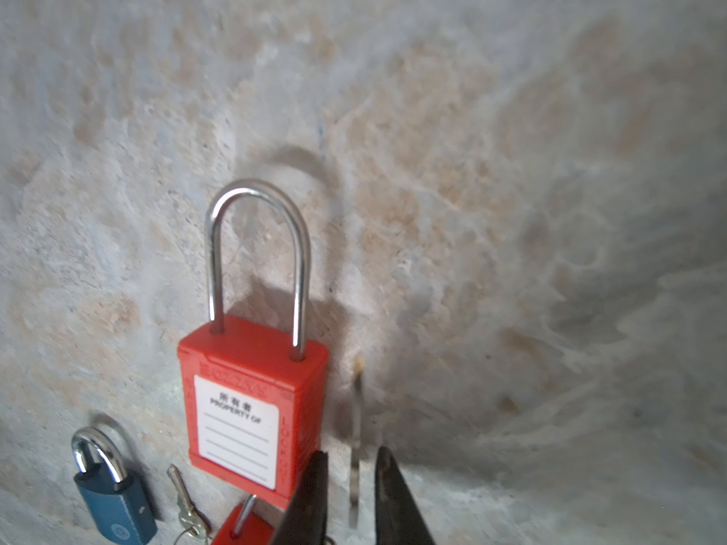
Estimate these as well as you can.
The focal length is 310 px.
[request] In which horizontal direction in the image must the red padlock at 254,377 be moved to line up with the gripper?
[reply] Right.
[request] Is 2 cm of forward travel enough to carry the fingertips beyond the point where they line up with the thin key at 356,448? Answer yes or no.
[reply] Yes.
